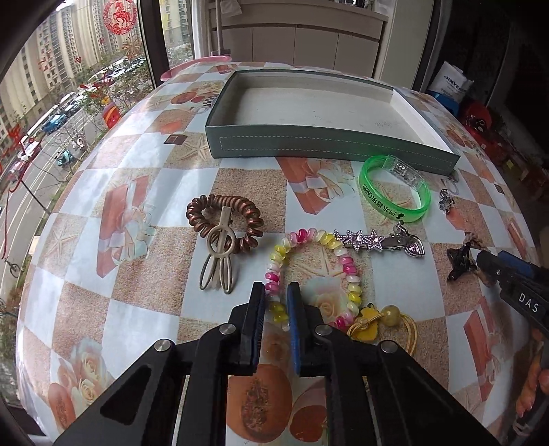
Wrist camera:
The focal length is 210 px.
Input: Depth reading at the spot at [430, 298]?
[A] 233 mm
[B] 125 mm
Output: [B]
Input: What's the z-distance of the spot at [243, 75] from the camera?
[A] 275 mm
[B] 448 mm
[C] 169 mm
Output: [A]
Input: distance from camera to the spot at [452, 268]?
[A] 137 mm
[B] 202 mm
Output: [A]
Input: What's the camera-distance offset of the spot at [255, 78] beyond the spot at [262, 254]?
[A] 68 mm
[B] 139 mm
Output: [B]
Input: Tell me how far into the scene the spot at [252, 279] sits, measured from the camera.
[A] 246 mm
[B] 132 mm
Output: [B]
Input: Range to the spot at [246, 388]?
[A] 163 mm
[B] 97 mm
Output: [B]
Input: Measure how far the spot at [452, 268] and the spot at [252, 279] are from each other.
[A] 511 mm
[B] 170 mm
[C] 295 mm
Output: [B]
